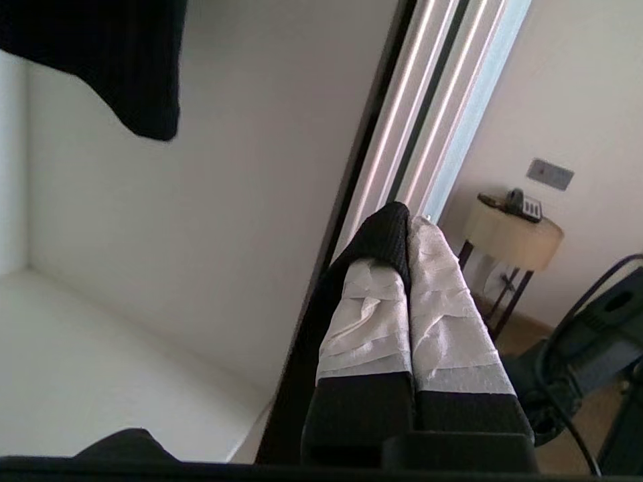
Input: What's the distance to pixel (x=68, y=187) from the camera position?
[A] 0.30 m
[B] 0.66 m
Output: B
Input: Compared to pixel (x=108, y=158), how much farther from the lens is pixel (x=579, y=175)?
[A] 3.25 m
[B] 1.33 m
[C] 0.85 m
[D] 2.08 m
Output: B
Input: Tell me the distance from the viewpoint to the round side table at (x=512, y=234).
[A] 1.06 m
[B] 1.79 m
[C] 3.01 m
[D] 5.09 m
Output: B
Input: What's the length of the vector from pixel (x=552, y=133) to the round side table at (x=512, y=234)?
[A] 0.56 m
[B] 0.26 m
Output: A
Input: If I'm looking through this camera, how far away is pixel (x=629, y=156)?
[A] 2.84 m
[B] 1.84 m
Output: B
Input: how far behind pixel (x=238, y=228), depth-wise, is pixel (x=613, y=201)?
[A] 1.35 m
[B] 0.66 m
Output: A
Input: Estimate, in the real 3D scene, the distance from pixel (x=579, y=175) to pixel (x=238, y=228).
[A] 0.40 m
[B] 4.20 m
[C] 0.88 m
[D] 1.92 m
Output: D
